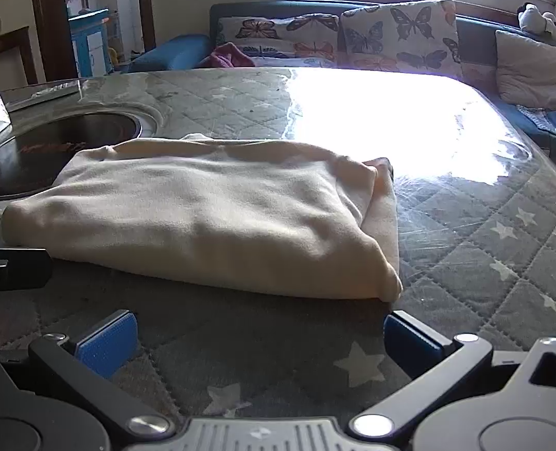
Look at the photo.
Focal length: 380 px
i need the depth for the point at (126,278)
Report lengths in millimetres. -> 226
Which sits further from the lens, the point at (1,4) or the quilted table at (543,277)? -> point at (1,4)
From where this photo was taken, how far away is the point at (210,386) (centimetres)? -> 16.7
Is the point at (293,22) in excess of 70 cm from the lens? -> yes
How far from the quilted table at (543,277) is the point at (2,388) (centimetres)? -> 28.8
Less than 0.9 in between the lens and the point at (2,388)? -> no
